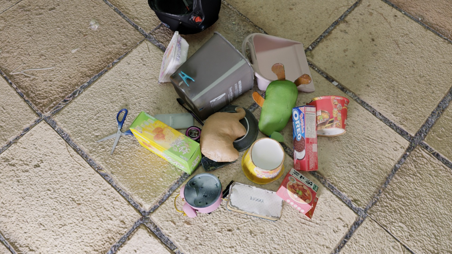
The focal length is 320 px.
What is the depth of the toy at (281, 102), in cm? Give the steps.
Endpoints: (305, 74), (274, 139)
True span ≈ 24.1 cm
Apparent span = √((305 − 274)² + (139 − 74)²) = 72 px
Distance = focal length × true span ÷ apparent span = 320 × 24.1 ÷ 72 = 107.1 cm
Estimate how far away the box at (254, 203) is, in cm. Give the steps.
Endpoints: (228, 194), (282, 208)
True span ≈ 16.9 cm
Apparent span = √((282 − 228)² + (208 − 194)²) = 56 px
Distance = focal length × true span ÷ apparent span = 320 × 16.9 ÷ 56 = 96.6 cm
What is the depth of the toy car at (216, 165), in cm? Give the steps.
Endpoints: (202, 157), (234, 162)
True span ≈ 10.5 cm
Apparent span = √((234 − 202)² + (162 − 157)²) = 32 px
Distance = focal length × true span ÷ apparent span = 320 × 10.5 ÷ 32 = 105.0 cm
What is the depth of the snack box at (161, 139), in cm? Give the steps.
Endpoints: (132, 122), (200, 162)
True span ≈ 24.3 cm
Apparent span = √((200 − 132)² + (162 − 122)²) = 79 px
Distance = focal length × true span ÷ apparent span = 320 × 24.3 ÷ 79 = 98.4 cm
